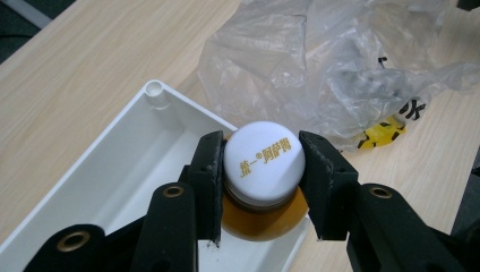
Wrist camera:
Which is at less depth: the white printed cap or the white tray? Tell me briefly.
The white printed cap is nearer.

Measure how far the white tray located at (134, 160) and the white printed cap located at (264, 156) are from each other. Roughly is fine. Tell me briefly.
Close to 233 mm.

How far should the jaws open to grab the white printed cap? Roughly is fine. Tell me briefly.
Something like 30 mm.

